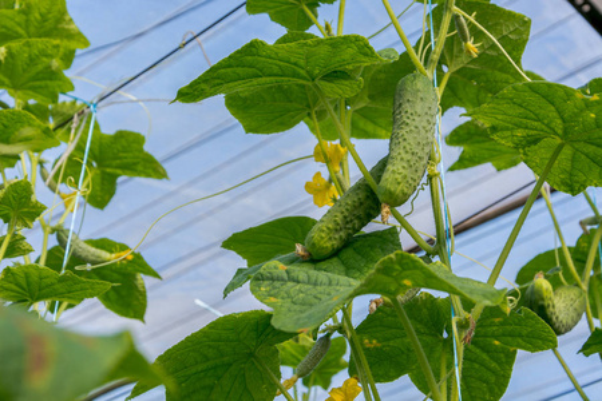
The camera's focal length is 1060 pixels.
[request] What is the maximum extent of the green stem at pixel x=518, y=227?
[reply] A ruler laid along the green stem at pixel x=518, y=227 would read about 154 mm.
[request] Do you know how wide the cucumber at pixel x=410, y=139 is?
[reply] The real width of the cucumber at pixel x=410, y=139 is roughly 31 mm.
[request] I need the length of the cucumber at pixel x=410, y=139.
[reply] Along its longest axis, the cucumber at pixel x=410, y=139 measures 103 mm.
[request] The green stem at pixel x=518, y=227 width?
[reply] The width of the green stem at pixel x=518, y=227 is 6 mm.
